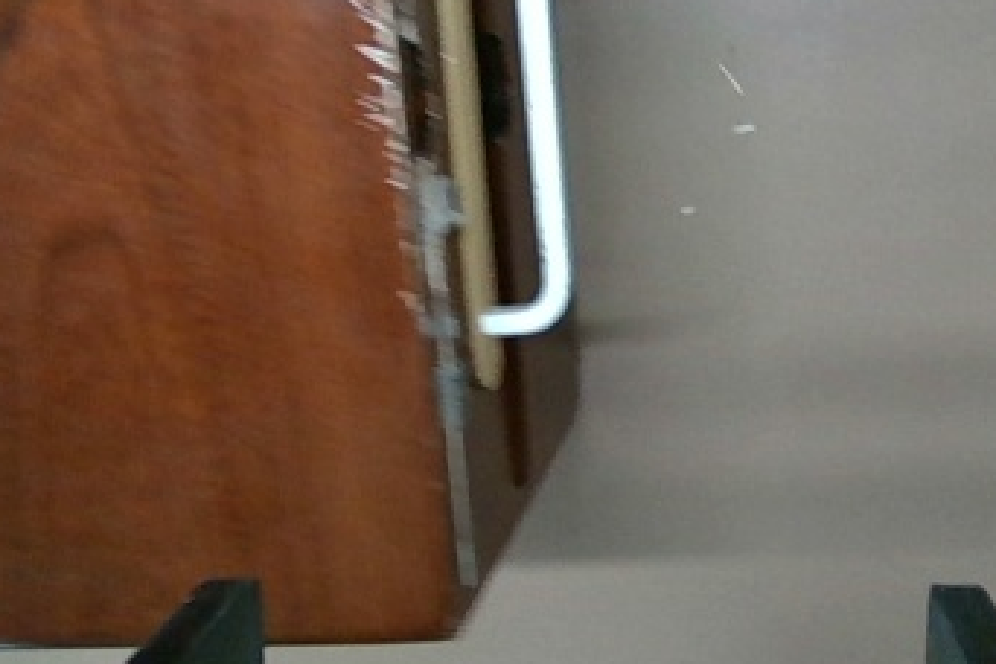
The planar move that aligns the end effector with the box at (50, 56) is eighteen centimetres left and nine centimetres up.
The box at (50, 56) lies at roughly thirty-four centimetres from the camera.
